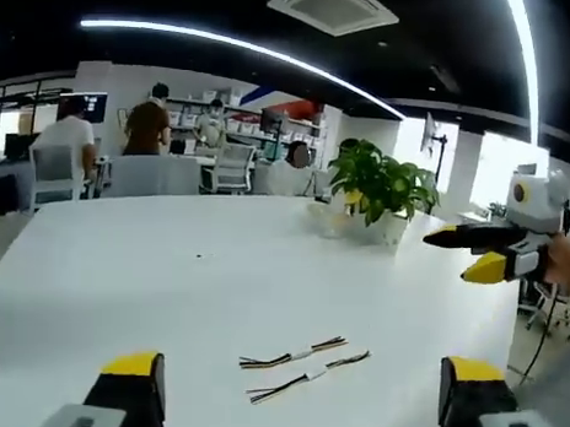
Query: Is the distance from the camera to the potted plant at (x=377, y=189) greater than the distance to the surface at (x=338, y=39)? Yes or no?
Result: no
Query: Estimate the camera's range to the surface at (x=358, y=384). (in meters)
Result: 0.255 m
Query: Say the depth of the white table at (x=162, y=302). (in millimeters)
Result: 359 mm
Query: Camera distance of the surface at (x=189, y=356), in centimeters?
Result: 26.7 cm
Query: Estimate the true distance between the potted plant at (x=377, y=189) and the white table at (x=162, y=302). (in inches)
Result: 26.3 in
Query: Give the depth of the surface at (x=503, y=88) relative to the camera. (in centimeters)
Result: 268.1 cm
